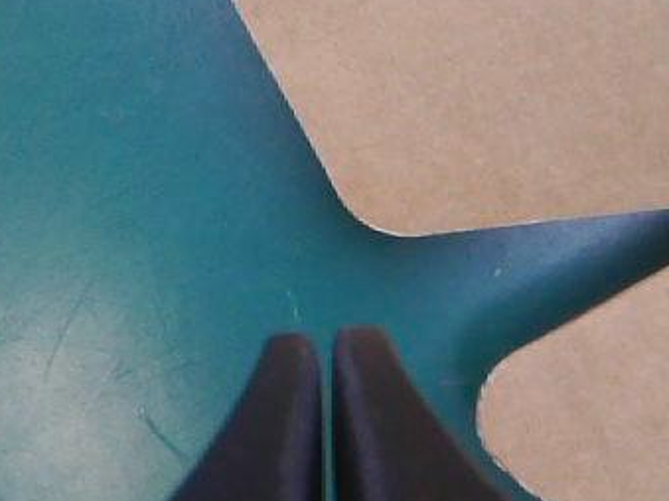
Query: what is distance between pixel (273, 227) and pixel (563, 391)
I need it in centimetres. A rough figure will do. Write numbers in words.
Result: Nine centimetres
Query: What's the depth to pixel (135, 109) (centimetres)? A rough figure will do. Write numbers in words.
Result: Twenty-eight centimetres
Query: Given 63 centimetres, is pixel (648, 452) nearer the camera than that? (Y/N)
Result: Y
Query: Pixel (2, 298) — depth (centimetres)? A rough figure will do. Write numbers in words.
Result: Twenty-nine centimetres
Query: please estimate depth for pixel (543, 365)
I need it in centimetres. A rough figure will do. Write numbers in words.
Result: Twenty-six centimetres
Query: How far away does pixel (563, 391) sit from the point where this was shot (centimetres)? A rough figure will do. Write numbers in words.
Result: Twenty-six centimetres
